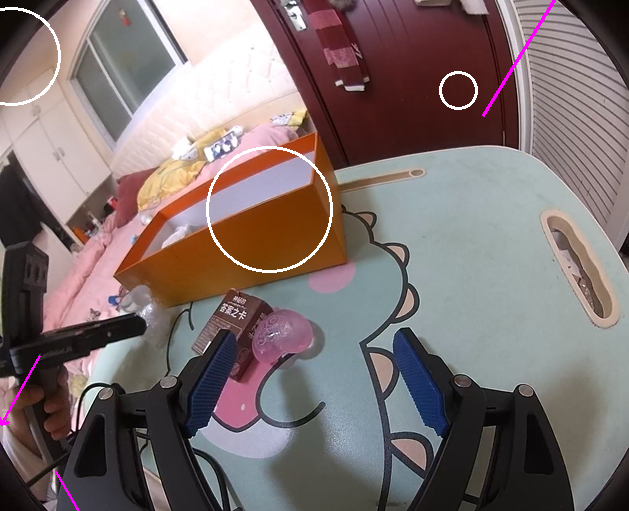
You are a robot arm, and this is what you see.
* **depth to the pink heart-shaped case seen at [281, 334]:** 13.7 centimeters
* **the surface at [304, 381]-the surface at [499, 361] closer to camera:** the surface at [499, 361]
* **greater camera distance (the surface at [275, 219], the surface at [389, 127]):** the surface at [389, 127]
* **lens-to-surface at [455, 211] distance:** 16.9 centimeters
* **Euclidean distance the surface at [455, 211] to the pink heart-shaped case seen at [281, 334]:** 16.1 centimeters
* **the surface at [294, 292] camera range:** 17.8 centimeters
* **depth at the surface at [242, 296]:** 16.4 centimeters
